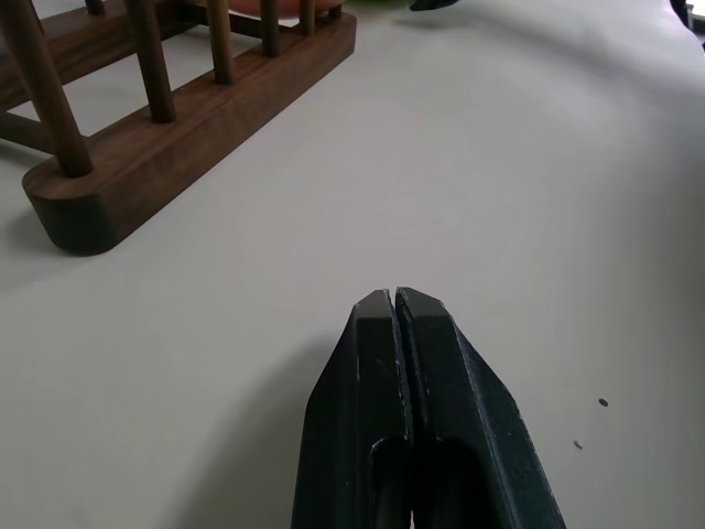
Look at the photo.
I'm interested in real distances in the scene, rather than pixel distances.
Prompt: Report the point-to-point distance between pixel [598, 81] and pixel [234, 430]. Tell me briefly.
Response: 29.7 centimeters or so.

Prompt: Along the camera's depth axis, how much farther is pixel [202, 315] than pixel [234, 430]? Tell me briefly.
Response: Roughly 2.2 centimeters farther from the camera.

Prompt: Pixel [598, 81] — depth? Tell me briefly.
Response: About 27.3 centimeters from the camera.

Prompt: does pixel [147, 34] sit further than 10 centimeters away from the lens
Answer yes or no.
Response: yes

Prompt: distance from camera to pixel [631, 139]? Answer in a sentence.
Response: The camera is 21.9 centimeters from pixel [631, 139].

Prompt: What depth would a depth sensor at the camera report for pixel [357, 259]? Tell me briefly.
Response: 13.9 centimeters or so.

Prompt: How far apart are pixel [631, 139] and pixel [202, 315] in real space, point to point? Tell me briefly.
Response: About 22.3 centimeters apart.

